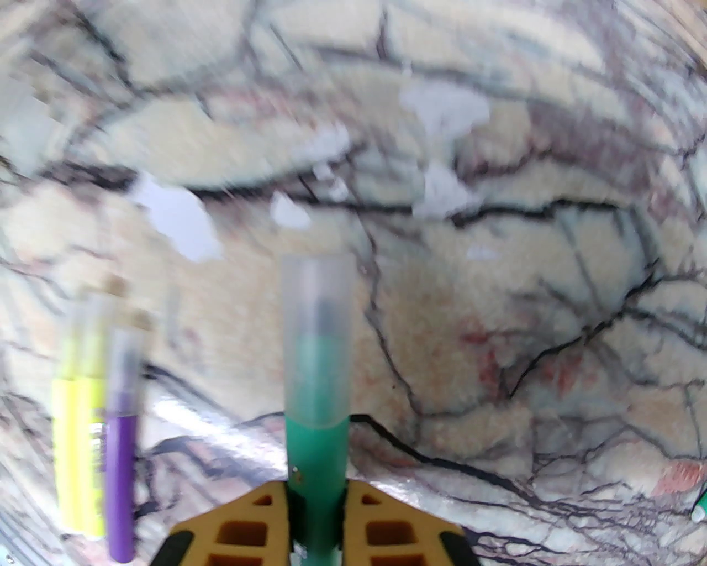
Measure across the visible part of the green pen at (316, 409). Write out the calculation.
True size ≈ 1.4 cm
Edges: (285, 409), (349, 409)
Size in pixels = 349 - 285 = 64 px
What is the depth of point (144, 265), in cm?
14.0
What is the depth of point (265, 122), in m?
0.135
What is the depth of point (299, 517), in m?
0.079
